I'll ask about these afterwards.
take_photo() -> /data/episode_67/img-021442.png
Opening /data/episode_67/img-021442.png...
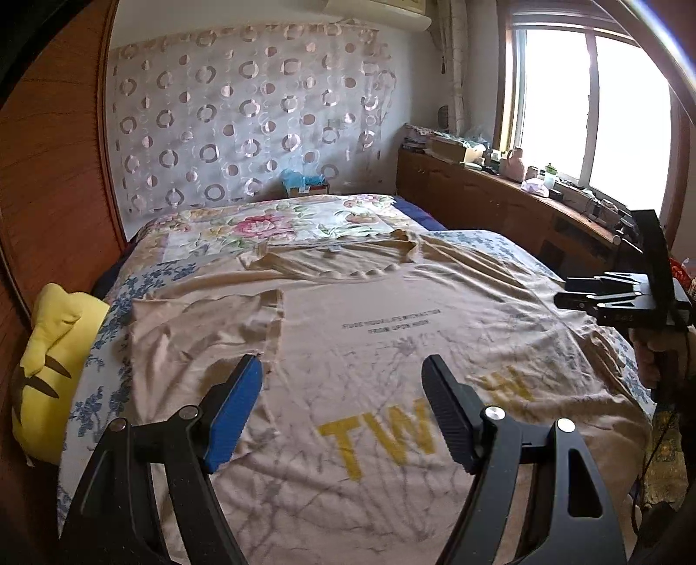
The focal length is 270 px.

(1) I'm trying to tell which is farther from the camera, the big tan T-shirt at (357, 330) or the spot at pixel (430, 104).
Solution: spot at pixel (430, 104)
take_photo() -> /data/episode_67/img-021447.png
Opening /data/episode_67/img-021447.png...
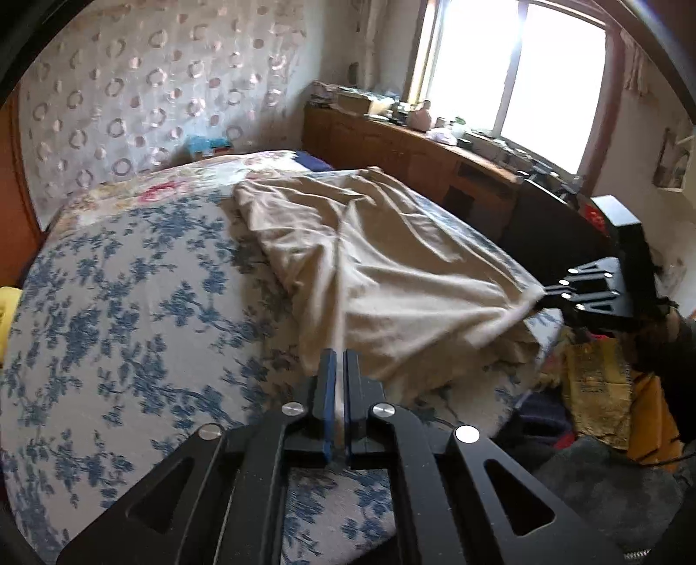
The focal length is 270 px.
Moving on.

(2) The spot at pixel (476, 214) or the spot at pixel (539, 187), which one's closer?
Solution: spot at pixel (539, 187)
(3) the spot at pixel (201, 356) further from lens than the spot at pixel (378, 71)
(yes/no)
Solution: No
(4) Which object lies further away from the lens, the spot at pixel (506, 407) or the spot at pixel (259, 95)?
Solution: spot at pixel (259, 95)
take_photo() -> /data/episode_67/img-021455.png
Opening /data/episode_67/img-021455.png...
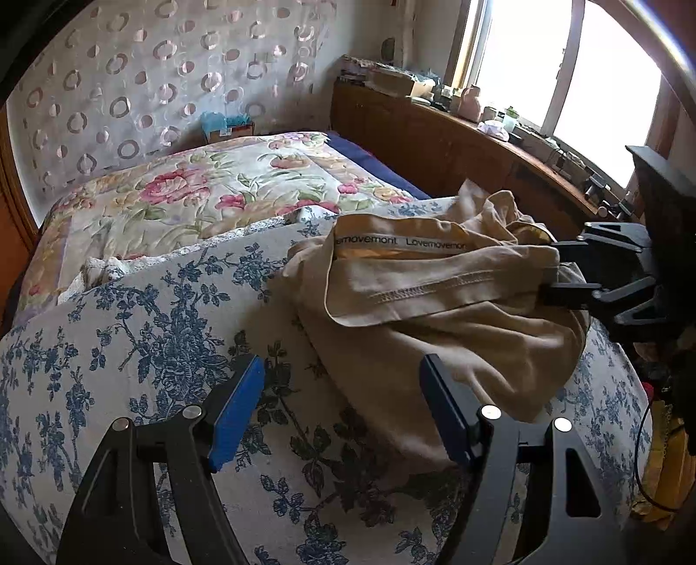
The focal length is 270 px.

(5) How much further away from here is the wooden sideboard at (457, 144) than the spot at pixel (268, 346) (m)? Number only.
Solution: 0.994
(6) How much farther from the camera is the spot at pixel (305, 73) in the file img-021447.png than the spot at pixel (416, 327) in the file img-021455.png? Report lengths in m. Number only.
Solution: 1.550
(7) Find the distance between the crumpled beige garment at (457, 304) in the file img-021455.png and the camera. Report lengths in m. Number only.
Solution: 0.132
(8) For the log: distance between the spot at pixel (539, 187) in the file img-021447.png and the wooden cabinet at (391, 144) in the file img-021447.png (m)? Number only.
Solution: 1.087
